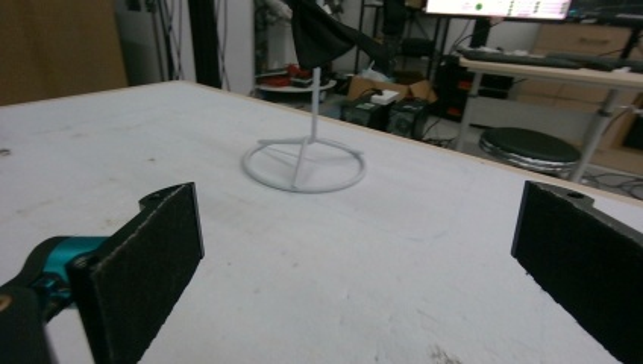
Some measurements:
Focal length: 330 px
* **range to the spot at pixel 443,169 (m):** 0.378
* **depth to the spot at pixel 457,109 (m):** 2.603
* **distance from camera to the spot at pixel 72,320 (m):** 0.177
